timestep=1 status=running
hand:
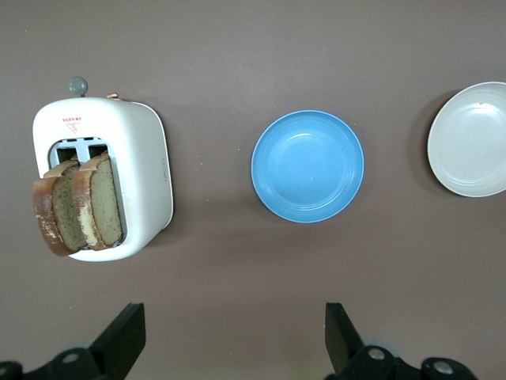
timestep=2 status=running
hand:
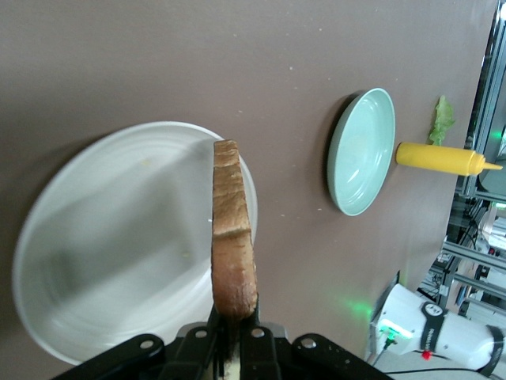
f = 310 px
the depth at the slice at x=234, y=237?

13.7 centimetres

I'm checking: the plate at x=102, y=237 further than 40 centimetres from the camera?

nope

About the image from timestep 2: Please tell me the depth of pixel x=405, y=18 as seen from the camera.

53.2 centimetres

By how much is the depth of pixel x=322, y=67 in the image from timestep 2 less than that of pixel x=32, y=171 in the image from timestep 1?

17.2 centimetres

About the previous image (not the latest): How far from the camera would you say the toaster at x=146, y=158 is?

44.5 centimetres

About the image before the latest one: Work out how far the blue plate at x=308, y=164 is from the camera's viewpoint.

55.7 centimetres

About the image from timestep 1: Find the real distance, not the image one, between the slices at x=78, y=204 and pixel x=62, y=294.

38.9 centimetres

